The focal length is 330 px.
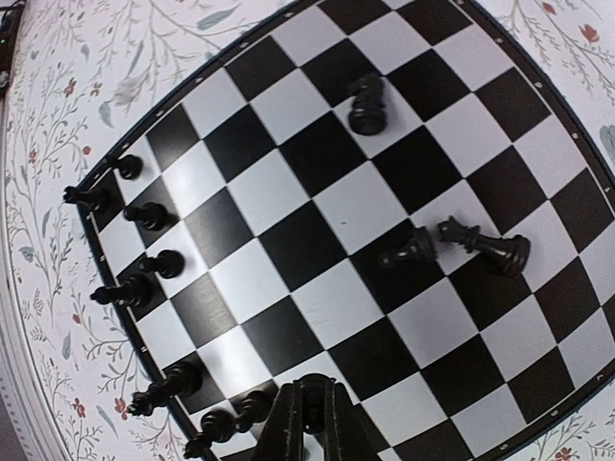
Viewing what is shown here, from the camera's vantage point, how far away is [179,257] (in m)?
0.17

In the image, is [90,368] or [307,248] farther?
[90,368]

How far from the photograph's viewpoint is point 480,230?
133 mm

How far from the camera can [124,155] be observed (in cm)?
18.1

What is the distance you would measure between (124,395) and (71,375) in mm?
68

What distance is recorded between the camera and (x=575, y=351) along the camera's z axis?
0.12m

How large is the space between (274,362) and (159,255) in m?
0.08

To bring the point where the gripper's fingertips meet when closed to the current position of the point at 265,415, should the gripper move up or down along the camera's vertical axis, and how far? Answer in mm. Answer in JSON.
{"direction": "down", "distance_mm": 43}

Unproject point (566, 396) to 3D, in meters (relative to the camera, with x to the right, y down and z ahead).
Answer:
(0.132, 0.086, 0.116)

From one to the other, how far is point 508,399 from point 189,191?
0.20 m

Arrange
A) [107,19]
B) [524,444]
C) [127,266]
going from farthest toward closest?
[107,19] > [127,266] > [524,444]

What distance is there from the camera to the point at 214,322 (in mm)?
159

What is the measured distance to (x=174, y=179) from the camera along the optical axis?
6.70 inches

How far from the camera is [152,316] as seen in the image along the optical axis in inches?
6.64

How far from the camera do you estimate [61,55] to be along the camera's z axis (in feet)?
0.78

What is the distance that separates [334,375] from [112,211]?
0.16 meters

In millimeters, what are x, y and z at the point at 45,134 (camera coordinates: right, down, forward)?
(-248, -88, 231)

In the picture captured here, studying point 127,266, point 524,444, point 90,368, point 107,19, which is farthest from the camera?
point 107,19

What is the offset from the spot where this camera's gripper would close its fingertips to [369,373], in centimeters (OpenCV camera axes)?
(2.7, 1.5, 4.7)

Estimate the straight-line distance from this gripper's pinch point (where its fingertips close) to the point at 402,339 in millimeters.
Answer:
61

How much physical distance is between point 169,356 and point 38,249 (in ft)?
0.59

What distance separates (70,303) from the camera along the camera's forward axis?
0.686 ft

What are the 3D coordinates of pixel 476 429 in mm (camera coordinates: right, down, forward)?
(83, 100, 127)

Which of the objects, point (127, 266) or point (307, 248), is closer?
point (307, 248)

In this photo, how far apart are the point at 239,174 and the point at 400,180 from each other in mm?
78

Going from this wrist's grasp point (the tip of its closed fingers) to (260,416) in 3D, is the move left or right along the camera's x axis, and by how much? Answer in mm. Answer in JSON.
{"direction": "left", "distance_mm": 26}

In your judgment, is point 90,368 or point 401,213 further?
point 90,368
